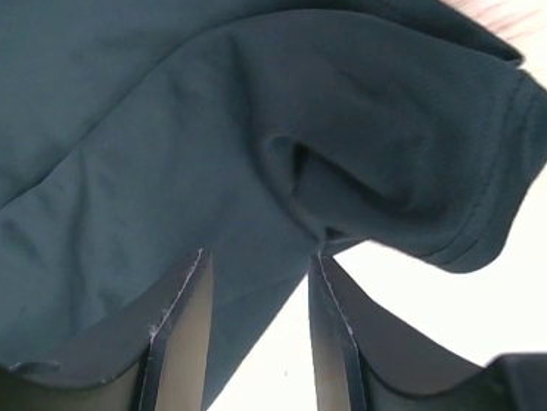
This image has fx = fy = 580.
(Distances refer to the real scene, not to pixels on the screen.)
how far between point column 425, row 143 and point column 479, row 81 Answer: Approximately 2.4 cm
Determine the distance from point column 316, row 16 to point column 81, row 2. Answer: Approximately 11.3 cm
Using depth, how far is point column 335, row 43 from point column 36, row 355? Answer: Approximately 23.8 cm
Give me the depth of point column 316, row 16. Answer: Approximately 18.8 cm
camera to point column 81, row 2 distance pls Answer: Approximately 24.3 cm
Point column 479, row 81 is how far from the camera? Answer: Approximately 16.8 cm
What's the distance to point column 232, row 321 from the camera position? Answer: Approximately 27.0 cm
